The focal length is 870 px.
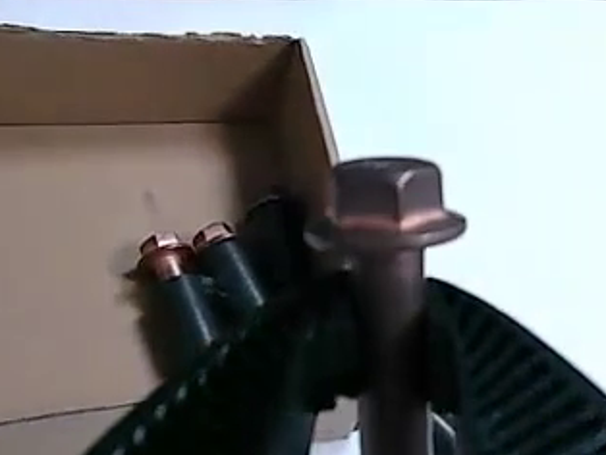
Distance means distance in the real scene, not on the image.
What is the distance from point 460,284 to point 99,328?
14.3 cm

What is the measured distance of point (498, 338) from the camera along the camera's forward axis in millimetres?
105

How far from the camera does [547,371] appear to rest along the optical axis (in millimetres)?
98

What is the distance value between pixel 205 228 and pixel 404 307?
227 mm

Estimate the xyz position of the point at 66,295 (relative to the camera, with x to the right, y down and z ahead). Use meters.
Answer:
(-0.084, 0.024, 0.333)

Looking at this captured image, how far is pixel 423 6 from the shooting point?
0.472 m

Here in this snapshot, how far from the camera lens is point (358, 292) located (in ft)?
0.393

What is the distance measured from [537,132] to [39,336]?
0.814ft

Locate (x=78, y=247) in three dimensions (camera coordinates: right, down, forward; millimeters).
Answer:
(-84, 7, 346)

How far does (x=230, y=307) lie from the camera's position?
327 mm

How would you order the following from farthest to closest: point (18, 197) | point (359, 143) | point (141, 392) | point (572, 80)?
point (572, 80)
point (359, 143)
point (18, 197)
point (141, 392)

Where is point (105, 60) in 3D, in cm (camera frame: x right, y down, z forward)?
(-7.7, -6.6, 35.4)

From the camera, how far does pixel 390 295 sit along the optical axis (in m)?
0.118

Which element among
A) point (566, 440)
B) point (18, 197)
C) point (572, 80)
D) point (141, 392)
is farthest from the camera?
point (572, 80)

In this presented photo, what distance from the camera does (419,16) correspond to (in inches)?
18.37

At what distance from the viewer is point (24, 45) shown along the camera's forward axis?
34.1 cm

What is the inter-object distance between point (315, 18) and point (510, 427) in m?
0.382

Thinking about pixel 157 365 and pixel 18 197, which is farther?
pixel 18 197

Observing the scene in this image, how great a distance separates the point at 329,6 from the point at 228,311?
0.200 metres

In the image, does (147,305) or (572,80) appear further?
(572,80)

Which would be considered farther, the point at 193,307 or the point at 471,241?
the point at 471,241

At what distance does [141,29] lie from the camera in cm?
42.3

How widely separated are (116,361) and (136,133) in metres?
0.106
